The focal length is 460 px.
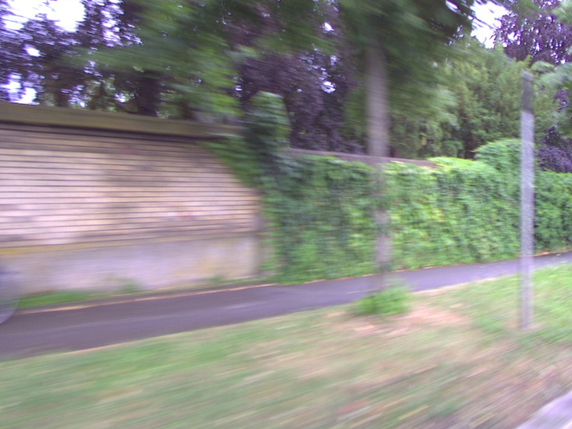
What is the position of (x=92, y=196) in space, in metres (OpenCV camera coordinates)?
(-2.79, -0.26, 6.78)

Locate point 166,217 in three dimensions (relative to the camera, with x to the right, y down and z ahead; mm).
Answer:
(-1912, 46, 7482)

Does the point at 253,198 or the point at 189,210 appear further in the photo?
the point at 253,198

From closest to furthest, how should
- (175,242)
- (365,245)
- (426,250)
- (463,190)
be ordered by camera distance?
(175,242) < (365,245) < (426,250) < (463,190)

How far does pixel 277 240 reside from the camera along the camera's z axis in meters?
8.43

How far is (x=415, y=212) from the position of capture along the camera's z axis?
437 inches

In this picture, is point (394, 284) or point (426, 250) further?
point (426, 250)

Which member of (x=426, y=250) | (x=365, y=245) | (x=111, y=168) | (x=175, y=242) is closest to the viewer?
(x=111, y=168)

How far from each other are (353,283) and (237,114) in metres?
3.83

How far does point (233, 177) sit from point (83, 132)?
8.37 feet

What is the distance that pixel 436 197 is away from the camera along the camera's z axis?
38.6 feet

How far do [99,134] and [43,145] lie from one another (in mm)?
771

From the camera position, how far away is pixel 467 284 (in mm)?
8128

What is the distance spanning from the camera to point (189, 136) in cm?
765

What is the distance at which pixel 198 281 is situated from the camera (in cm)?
779

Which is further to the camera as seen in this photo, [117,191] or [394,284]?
[394,284]

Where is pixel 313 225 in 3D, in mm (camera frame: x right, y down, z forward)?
(550, 207, 9167)

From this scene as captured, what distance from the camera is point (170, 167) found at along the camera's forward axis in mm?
7495

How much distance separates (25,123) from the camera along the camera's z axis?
20.3 feet

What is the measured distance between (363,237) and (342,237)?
1.59 ft

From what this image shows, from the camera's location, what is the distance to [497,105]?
22.4m

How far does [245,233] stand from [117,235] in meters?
2.26

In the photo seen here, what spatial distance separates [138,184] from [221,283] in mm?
2046
